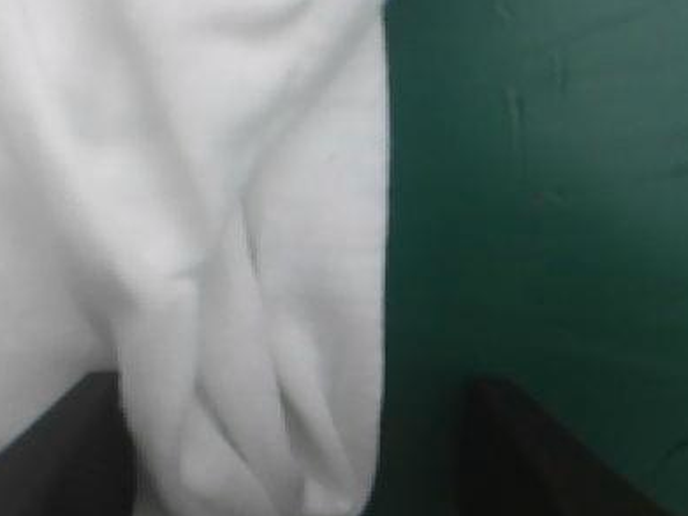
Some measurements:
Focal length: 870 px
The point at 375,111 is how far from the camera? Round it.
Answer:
10cm
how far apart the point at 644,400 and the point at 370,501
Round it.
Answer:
4cm
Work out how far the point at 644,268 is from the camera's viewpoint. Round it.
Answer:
11cm
